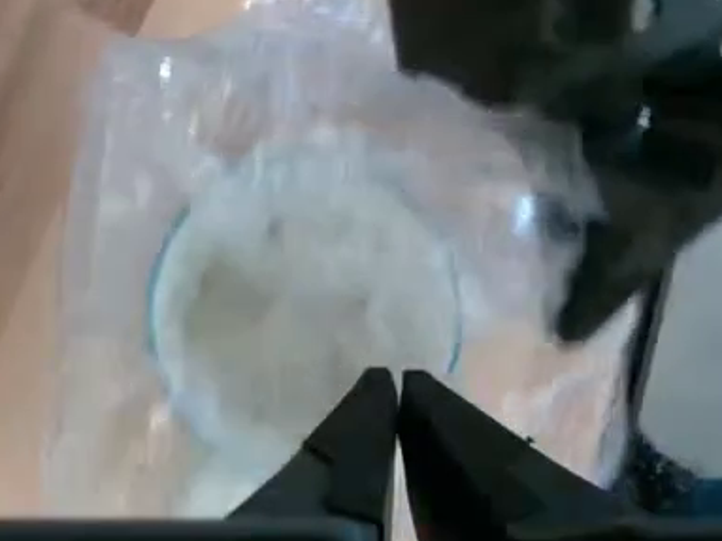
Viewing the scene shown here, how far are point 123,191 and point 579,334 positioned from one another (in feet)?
0.547

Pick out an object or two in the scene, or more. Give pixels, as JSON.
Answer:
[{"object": "film bunches", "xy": [549, 187]}]

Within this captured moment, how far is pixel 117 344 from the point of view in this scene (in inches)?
8.38

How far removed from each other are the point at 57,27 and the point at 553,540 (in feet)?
0.894

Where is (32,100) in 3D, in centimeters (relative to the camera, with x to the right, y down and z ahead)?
(-13.1, -6.8, 24.2)

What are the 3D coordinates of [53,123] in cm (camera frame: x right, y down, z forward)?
(-12.4, -5.9, 24.3)

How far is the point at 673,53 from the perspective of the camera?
13.9cm

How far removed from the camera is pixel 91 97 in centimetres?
24.9

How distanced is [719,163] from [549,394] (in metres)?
0.164

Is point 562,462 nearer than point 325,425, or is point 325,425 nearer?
point 325,425

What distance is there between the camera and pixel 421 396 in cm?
9.0

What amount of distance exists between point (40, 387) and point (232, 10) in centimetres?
17.9

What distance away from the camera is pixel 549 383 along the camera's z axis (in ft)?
0.979

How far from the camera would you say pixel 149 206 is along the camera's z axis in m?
0.203

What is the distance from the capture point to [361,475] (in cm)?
6.5

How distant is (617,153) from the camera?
0.582 ft

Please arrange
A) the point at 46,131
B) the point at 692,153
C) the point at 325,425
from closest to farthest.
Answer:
the point at 325,425
the point at 692,153
the point at 46,131

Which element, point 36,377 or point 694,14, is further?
point 36,377
